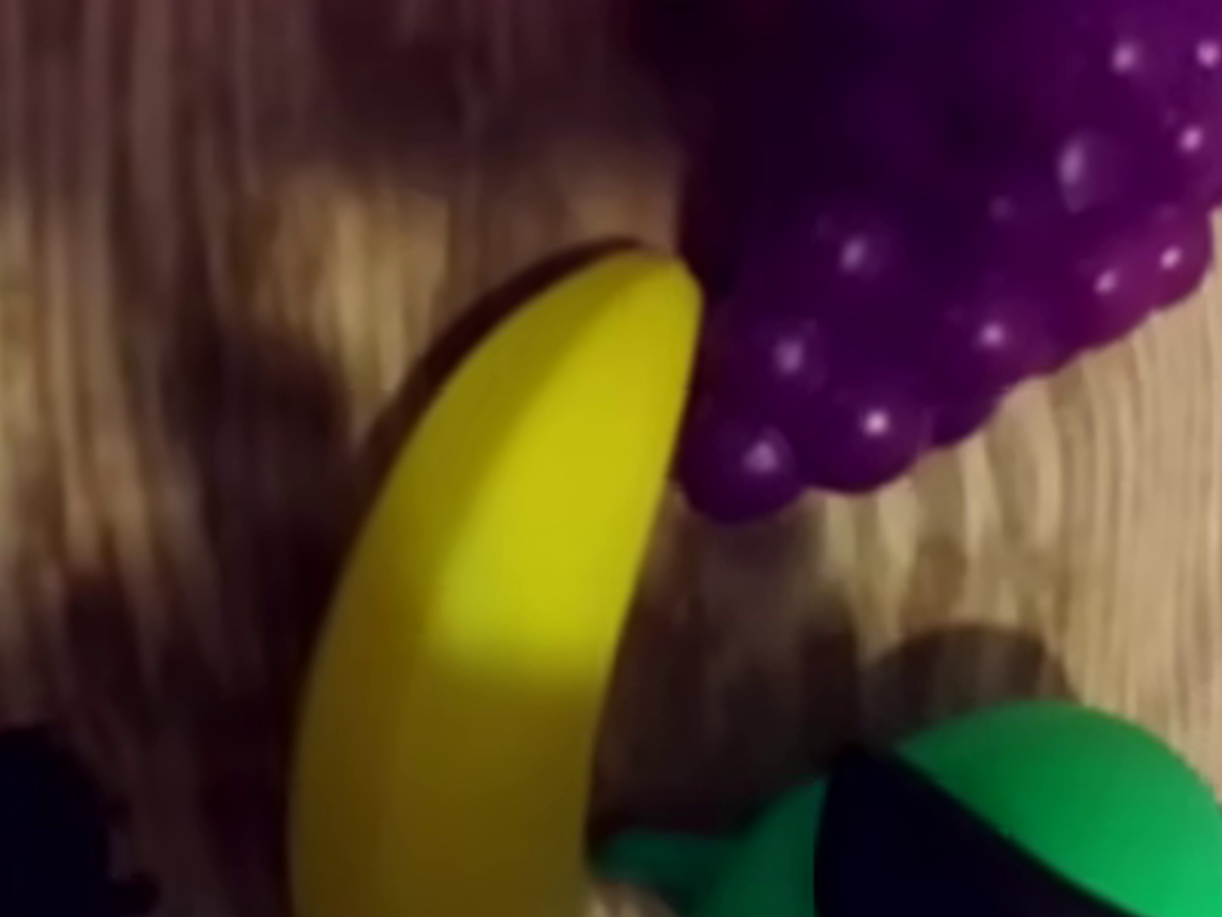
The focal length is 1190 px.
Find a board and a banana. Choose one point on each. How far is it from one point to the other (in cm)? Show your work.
Board: at (59, 303), depth ≈ 12.5 cm
Banana: at (486, 580), depth ≈ 11.6 cm
Gap in the image plane ≈ 5.8 cm
Depth gap = 12.5 − 11.6 = 0.9 cm
Total distance = √(gap in the image plane² + depth gap²) = √(5.8² + 0.9²) = 5.9 cm
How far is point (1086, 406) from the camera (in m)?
0.17
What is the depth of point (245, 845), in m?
0.14
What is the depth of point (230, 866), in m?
0.14
